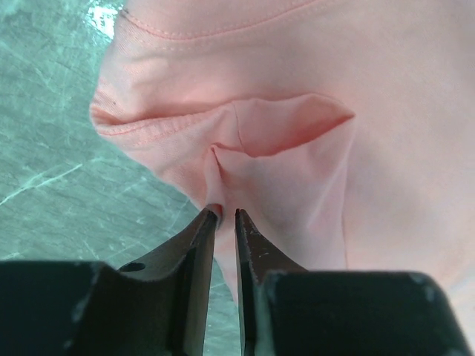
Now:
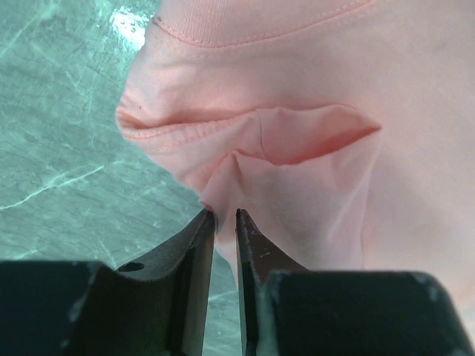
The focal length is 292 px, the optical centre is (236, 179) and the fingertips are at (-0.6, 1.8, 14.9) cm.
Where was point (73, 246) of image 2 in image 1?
[56, 247]
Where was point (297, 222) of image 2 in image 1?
[278, 213]
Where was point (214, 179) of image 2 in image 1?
[194, 173]
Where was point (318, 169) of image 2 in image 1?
[295, 159]
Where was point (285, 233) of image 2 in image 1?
[268, 224]
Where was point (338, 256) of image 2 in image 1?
[319, 245]
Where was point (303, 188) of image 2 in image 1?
[282, 177]
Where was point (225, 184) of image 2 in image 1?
[206, 178]
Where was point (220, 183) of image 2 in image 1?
[201, 177]
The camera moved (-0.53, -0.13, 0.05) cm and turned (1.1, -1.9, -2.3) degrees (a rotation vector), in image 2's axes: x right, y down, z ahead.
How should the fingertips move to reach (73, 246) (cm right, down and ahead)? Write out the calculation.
In image 1: (56, 247)
Lens distortion: small
With the camera's turn undone = (56, 247) rotated by (-1.1, 1.9, 2.3) degrees = (66, 245)
Shift in x = 66 - 73 = -7 px, too small to triangulate
Estimated depth: about 20.2 cm
Right of the camera = (x - centre x) * depth / focal length = (73 - 236) * 20.2 / 292 = -11.3 cm
Down from the camera = (y - centre y) * depth / focal length = (246 - 179) * 20.2 / 292 = 4.6 cm
From the fingertips = (right, down, depth) - fingertips = (-11.3, 4.6, 20.2) - (-0.6, 1.8, 14.9) = (-10.7, 2.8, 5.3) cm
Between the fingers? no
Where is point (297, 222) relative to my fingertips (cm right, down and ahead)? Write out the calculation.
In image 1: (278, 213)
Lens distortion: small
With the camera's turn undone = (278, 213) rotated by (-1.1, 1.9, 2.3) degrees = (287, 221)
Shift in x = 287 - 297 = -10 px
Pixels from centre = 287 - 236 = 51 px
Depth = (focal length * move right - pixels from centre * move ahead) / shift = (292 * (-0.53) - 51 * 0.05) / (-10) = (-154.76 - 2.55) / (-10) = -157.31 / (-10) = 15.7 cm
Right of the camera = (x - centre x) * depth / focal length = (297 - 236) * 15.7 / 292 = 3.3 cm
Down from the camera = (y - centre y) * depth / focal length = (222 - 179) * 15.7 / 292 = 2.3 cm
From the fingertips = (right, down, depth) - fingertips = (3.3, 2.3, 15.7) - (-0.6, 1.8, 14.9) = (3.9, 0.5, 0.8) cm
Between the fingers? maybe
